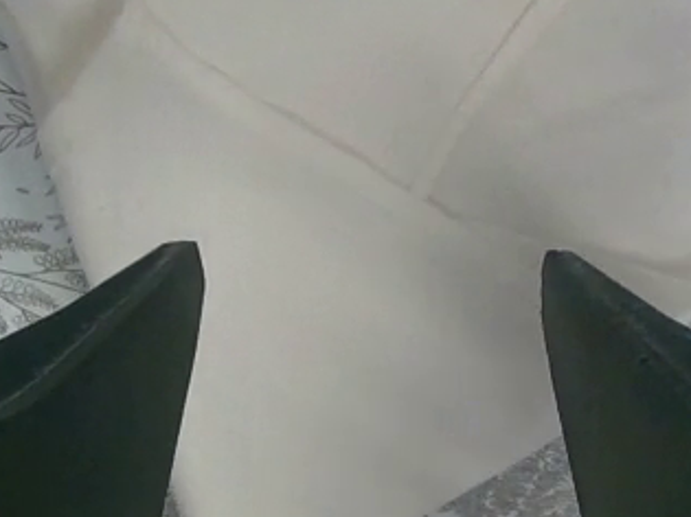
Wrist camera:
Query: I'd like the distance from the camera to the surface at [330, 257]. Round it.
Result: 11 inches
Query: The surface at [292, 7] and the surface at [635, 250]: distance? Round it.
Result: 8 inches
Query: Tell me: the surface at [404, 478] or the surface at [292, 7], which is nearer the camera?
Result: the surface at [292, 7]
